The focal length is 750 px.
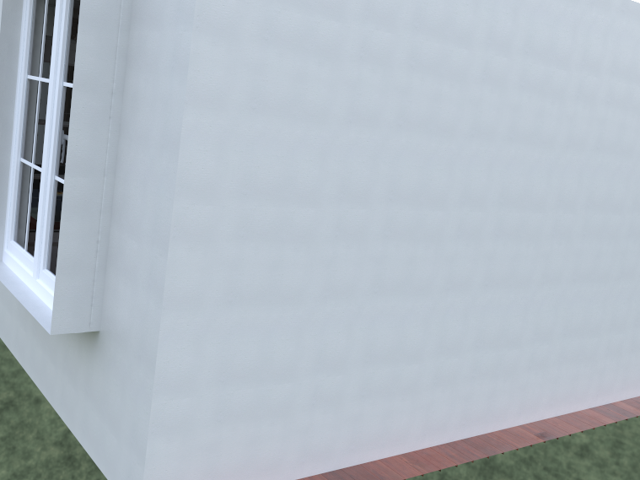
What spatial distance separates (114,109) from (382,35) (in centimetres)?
143

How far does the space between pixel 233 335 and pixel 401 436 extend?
4.87 feet

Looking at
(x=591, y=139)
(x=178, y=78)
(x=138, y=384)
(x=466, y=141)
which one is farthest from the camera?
(x=591, y=139)

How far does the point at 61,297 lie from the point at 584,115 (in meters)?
3.49

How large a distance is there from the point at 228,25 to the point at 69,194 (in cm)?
121

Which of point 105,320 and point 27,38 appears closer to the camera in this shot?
point 105,320

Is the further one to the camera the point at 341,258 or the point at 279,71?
the point at 341,258

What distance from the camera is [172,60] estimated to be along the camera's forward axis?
3341 mm

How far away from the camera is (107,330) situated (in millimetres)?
3939

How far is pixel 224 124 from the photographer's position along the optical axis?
133 inches

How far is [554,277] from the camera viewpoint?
519 centimetres

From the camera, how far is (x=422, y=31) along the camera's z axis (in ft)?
13.0

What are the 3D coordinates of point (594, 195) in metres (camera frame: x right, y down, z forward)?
(1.93, -0.32, 5.26)

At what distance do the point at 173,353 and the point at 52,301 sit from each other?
1.12 m

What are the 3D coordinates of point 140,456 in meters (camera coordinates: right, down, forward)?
(-0.85, 1.03, 3.60)

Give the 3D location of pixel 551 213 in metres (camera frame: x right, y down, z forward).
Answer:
(1.55, -0.18, 5.01)

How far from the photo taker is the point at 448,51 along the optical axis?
411 cm

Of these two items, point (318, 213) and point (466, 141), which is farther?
point (466, 141)

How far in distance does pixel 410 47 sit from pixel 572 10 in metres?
1.41

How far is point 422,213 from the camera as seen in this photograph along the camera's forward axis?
4.28m

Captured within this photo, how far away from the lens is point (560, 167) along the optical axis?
195 inches

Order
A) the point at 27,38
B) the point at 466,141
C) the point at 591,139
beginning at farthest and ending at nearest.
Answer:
the point at 591,139 → the point at 27,38 → the point at 466,141

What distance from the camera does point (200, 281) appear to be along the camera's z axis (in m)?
3.51
